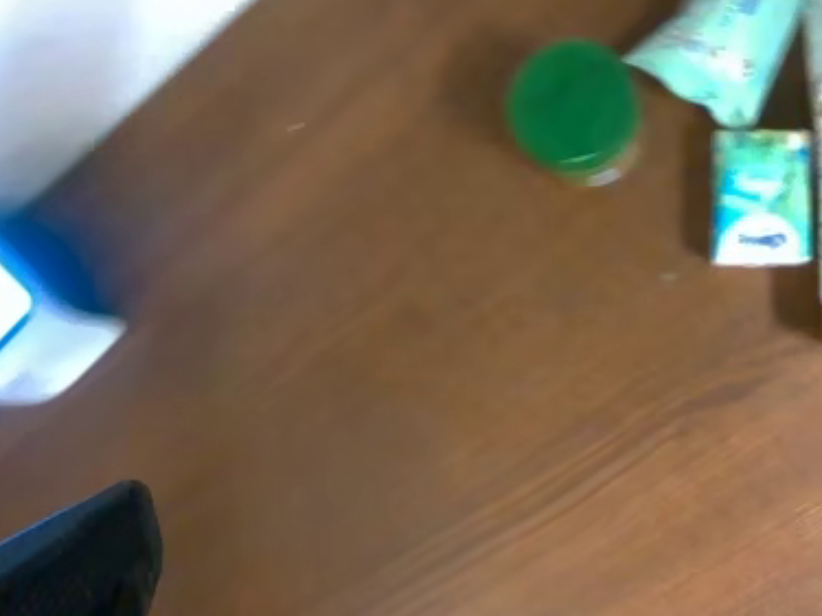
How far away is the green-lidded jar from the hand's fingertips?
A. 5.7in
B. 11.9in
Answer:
B
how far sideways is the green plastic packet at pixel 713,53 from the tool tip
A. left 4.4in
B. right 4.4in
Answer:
B
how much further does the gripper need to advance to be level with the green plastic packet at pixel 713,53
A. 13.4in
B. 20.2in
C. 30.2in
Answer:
A
